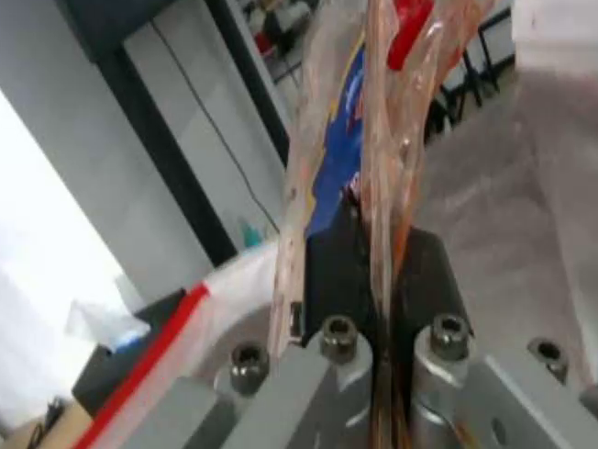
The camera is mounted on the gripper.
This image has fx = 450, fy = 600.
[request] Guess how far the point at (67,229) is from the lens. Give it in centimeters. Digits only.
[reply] 88.0
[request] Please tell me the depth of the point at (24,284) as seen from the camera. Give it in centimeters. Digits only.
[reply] 97.3
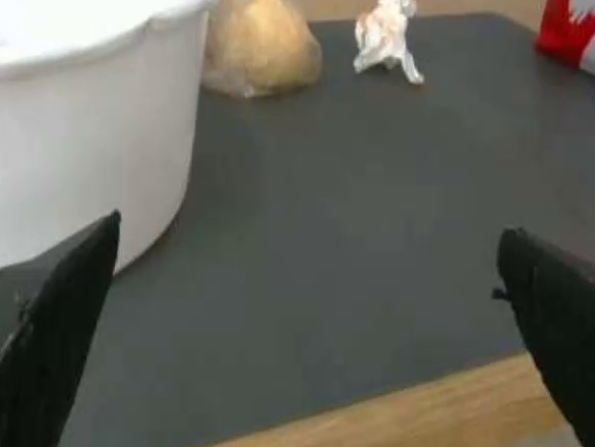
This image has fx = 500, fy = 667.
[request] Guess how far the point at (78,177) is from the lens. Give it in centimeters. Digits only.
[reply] 19.1
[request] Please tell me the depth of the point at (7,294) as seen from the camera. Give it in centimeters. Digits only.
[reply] 8.7
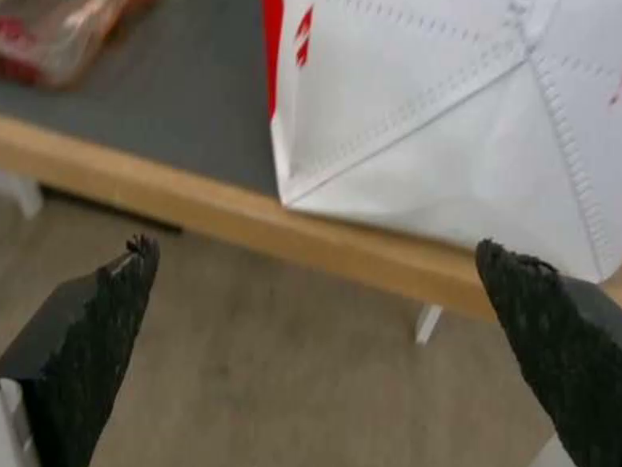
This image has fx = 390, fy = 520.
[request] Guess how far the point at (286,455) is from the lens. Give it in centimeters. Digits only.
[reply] 102.1
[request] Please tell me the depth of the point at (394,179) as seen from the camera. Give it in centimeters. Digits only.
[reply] 22.2
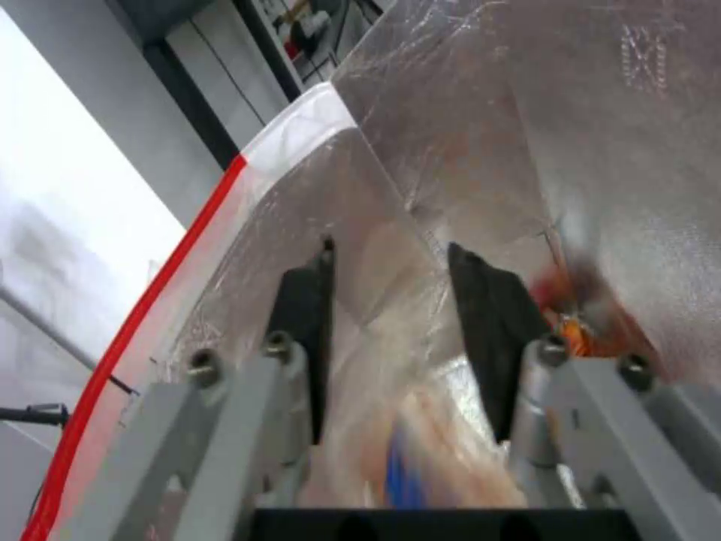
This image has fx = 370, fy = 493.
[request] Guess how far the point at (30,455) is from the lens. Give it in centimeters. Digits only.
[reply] 125.7
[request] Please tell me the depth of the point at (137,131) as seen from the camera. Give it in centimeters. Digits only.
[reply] 82.6
